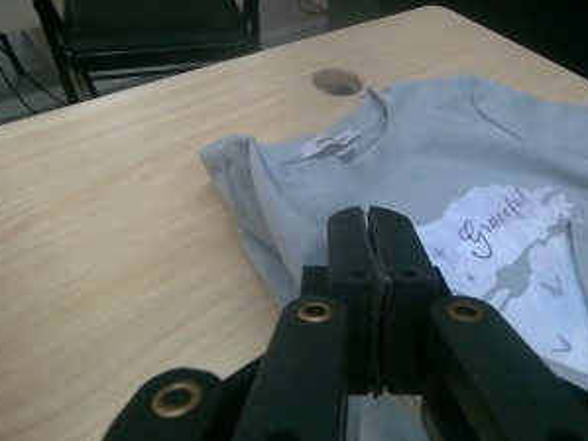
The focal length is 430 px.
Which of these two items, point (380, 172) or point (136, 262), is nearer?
point (136, 262)

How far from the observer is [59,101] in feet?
4.40

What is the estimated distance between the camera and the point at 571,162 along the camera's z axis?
32.1cm

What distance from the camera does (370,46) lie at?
18.17 inches

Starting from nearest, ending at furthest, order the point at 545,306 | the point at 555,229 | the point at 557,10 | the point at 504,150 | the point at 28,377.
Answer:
the point at 28,377 → the point at 545,306 → the point at 555,229 → the point at 504,150 → the point at 557,10

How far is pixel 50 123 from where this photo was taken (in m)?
0.35

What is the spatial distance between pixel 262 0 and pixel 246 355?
1957 mm

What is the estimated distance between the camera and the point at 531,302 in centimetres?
25.4

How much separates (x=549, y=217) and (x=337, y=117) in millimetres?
188

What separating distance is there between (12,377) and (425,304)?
0.22 metres

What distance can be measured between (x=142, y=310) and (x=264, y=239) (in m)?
0.08

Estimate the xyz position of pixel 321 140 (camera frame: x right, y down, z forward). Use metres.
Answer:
(0.022, -0.062, 0.329)

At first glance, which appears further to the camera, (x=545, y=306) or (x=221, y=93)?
(x=221, y=93)

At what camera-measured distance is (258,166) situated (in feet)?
0.88

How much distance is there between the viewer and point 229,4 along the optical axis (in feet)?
3.32

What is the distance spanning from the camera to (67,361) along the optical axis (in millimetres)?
222

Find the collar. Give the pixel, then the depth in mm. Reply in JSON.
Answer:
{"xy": [354, 136], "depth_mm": 339}

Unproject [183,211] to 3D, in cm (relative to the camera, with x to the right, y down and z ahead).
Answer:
(-7.3, -0.6, 29.1)
